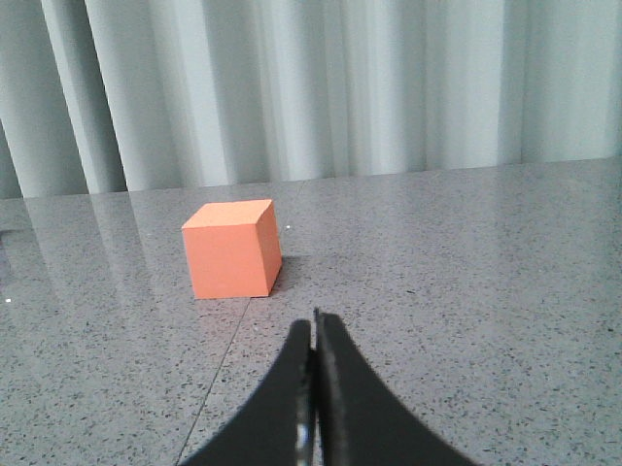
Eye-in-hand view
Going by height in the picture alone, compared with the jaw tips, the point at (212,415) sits lower.
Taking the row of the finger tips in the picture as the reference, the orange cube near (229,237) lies above it.
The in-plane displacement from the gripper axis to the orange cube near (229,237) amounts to 6.4 cm left and 6.7 cm down.
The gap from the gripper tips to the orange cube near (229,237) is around 25.3 cm.
